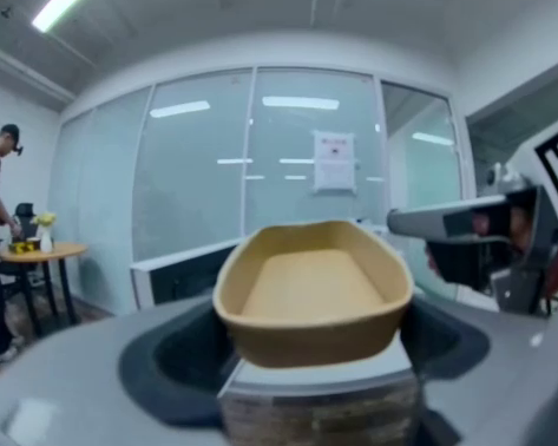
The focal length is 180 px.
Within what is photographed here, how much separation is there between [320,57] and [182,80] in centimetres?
128.8

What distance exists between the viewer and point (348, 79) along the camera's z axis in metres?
1.185

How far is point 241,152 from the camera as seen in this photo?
4.164 feet

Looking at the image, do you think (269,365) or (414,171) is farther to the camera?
(414,171)

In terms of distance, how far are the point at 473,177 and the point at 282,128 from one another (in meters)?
1.892

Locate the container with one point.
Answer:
[314, 289]

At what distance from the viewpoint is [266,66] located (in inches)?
48.07

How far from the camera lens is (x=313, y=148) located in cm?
122.5

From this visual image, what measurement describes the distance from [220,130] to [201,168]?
1.068 feet

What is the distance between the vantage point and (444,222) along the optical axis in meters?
0.100

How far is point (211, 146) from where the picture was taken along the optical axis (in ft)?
4.237

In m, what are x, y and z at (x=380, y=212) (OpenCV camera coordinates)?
(0.766, -0.070, 1.208)

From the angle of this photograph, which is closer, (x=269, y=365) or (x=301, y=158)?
(x=269, y=365)

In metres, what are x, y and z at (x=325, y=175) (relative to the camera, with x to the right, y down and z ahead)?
(0.326, -0.346, 1.220)

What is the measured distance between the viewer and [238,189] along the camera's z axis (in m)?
1.278

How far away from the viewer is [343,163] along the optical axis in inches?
47.45

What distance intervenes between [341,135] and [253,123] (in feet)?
2.249

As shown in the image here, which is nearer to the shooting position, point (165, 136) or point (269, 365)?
point (269, 365)
